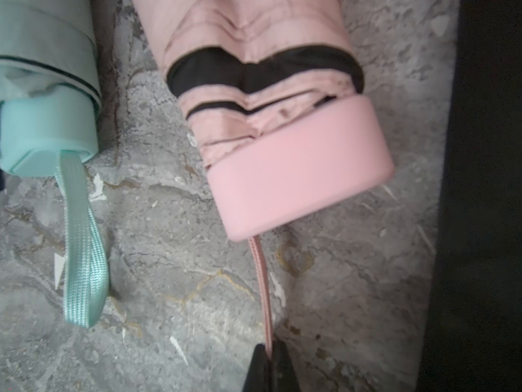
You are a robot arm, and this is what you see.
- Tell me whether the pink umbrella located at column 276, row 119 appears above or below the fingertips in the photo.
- Above
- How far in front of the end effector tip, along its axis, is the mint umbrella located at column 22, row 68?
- Approximately 4.3 cm
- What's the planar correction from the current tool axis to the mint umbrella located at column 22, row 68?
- 9.4 cm left, 9.1 cm up
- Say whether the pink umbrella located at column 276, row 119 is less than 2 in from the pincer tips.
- No
